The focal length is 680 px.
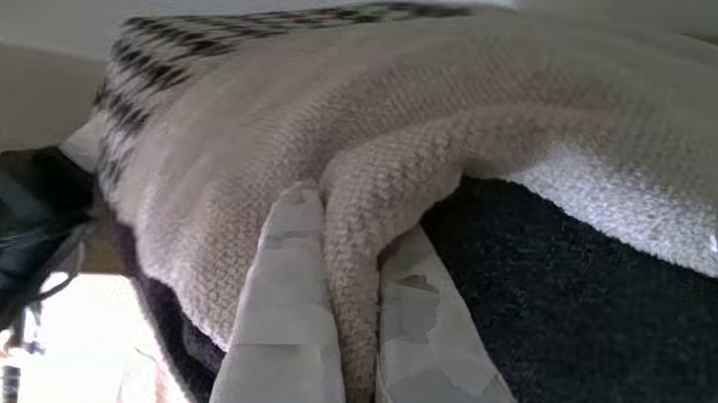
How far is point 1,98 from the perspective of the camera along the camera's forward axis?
546mm

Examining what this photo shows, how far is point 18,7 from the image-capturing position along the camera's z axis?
0.534 m

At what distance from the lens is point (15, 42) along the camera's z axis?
1.781 ft

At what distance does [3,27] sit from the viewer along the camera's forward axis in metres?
0.534

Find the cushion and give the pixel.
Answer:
(546, 139)

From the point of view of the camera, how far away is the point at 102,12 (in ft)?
1.863
